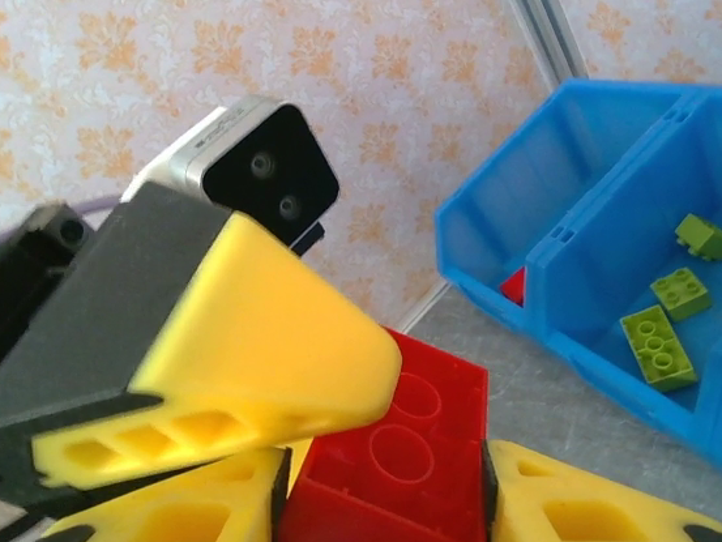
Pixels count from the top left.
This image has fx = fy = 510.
1. From the camera's point of view, is the surface at (x=508, y=255) or the surface at (x=316, y=434) farther away?
The surface at (x=508, y=255)
2. How far from the camera would you say the surface at (x=162, y=191) is?
10.1 centimetres
3. the surface at (x=15, y=20) or the surface at (x=562, y=115) nearer to camera
The surface at (x=15, y=20)
4. Let me know the depth of the surface at (x=496, y=331).
51.6 centimetres
5. How far does the surface at (x=15, y=20) sit from the surface at (x=496, y=331)?
50.2 centimetres
6. Quick one: depth of the surface at (x=516, y=408)?
44.6 centimetres
7. Using depth, how far is the surface at (x=562, y=115) from the surface at (x=316, y=434)?
53.0 centimetres
